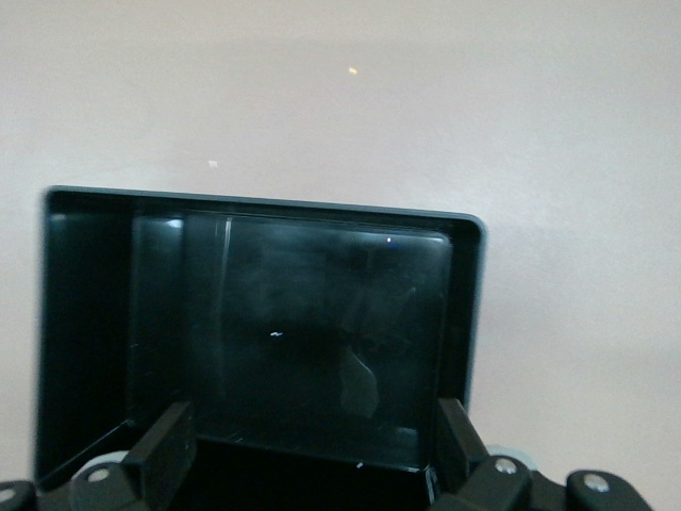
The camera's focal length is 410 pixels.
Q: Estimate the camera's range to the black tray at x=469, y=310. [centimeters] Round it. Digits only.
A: 29
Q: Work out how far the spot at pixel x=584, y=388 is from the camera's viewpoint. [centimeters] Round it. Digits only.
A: 35
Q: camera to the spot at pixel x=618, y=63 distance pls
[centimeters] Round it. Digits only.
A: 33
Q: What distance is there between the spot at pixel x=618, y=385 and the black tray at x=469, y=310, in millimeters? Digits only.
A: 169
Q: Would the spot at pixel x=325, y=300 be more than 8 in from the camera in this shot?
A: Yep.
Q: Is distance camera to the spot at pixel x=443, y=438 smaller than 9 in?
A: Yep.
